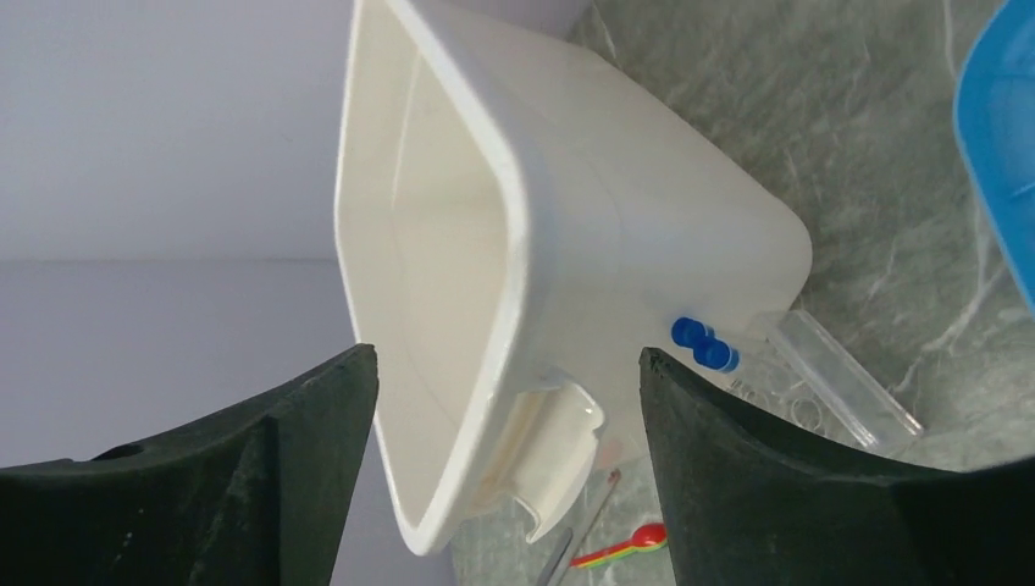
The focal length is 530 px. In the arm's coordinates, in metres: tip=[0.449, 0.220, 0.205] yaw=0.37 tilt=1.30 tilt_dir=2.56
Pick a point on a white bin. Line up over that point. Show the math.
White bin: pixel (551, 222)
Where the gripper would land: (899, 338)
Error right in the image ≈ -0.003 m
Error up in the image ≈ 0.040 m
Image right, in the arm's axes = (cos(yaw), sin(yaw)) = (cos(0.37), sin(0.37)) = (0.932, 0.362)
Image up, in the arm's axes = (-sin(yaw), cos(yaw)) = (-0.362, 0.932)
Move = error right · image right + error up · image up = -0.003 · (0.932, 0.362) + 0.040 · (-0.362, 0.932) = (-0.017, 0.036) m
New position = tip + move = (0.449, 0.220) + (-0.017, 0.036) = (0.432, 0.256) m
Distance to move = √((-0.017)² + 0.036²) = 0.040 m
Lined up before the move (within 0.02 m)? 0.040 ≥ 0.02, so no
